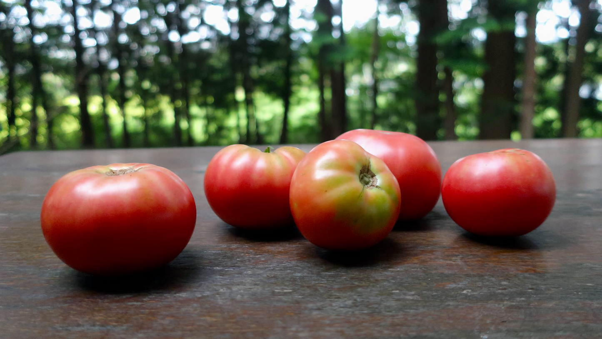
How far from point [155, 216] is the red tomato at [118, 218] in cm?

Roughly 1.9 cm

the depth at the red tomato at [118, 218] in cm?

Roughly 26.6 cm

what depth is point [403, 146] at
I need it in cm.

Roughly 38.1 cm

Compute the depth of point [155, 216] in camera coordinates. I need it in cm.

Roughly 27.5 cm

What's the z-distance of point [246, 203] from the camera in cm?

Roughly 35.2 cm

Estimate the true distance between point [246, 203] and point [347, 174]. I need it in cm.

Roughly 8.7 cm

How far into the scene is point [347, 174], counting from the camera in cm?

Roughly 30.1 cm

